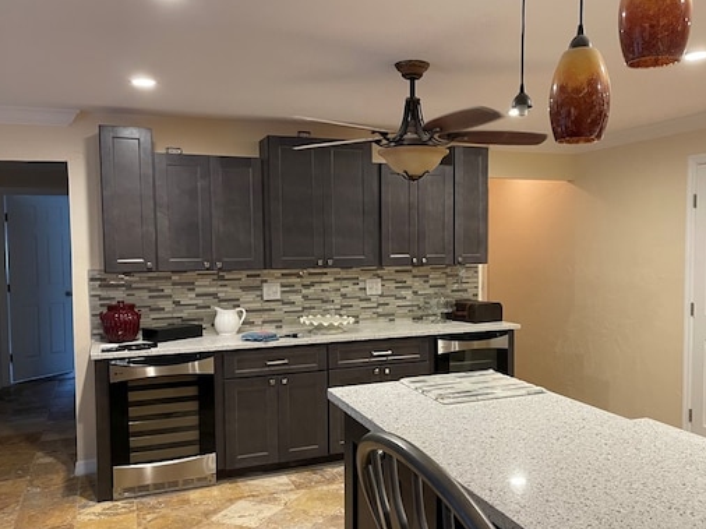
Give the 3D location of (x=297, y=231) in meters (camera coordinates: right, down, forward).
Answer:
(-0.38, -0.23, 4.48)

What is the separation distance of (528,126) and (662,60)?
142 inches

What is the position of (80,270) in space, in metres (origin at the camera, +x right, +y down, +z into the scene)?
(-1.78, 0.04, 4.33)

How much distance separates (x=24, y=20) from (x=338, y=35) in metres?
1.19

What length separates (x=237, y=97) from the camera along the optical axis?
383 centimetres

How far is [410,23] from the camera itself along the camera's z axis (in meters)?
2.53

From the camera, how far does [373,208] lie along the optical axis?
4689 mm

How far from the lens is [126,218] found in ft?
13.6

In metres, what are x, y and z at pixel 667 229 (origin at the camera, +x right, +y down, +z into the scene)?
(2.35, -0.26, 4.74)

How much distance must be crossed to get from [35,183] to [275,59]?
487cm

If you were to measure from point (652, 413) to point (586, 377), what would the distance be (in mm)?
765

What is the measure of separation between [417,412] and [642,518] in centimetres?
88

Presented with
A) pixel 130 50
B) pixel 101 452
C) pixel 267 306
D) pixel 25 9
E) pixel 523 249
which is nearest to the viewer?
pixel 25 9

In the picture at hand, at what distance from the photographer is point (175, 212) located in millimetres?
4251

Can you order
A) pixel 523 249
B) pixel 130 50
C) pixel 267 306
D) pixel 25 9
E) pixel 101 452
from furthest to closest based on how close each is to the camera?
pixel 523 249 > pixel 267 306 > pixel 101 452 > pixel 130 50 > pixel 25 9

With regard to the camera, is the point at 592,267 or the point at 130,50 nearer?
the point at 130,50

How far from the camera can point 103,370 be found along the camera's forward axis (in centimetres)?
374

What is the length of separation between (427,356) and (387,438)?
3.44 m

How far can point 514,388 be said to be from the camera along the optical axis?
7.63 feet

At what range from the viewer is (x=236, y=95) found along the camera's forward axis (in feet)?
12.4

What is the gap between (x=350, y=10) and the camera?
2401 mm

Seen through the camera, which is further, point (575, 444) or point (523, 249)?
point (523, 249)

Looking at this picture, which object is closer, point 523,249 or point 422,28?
point 422,28
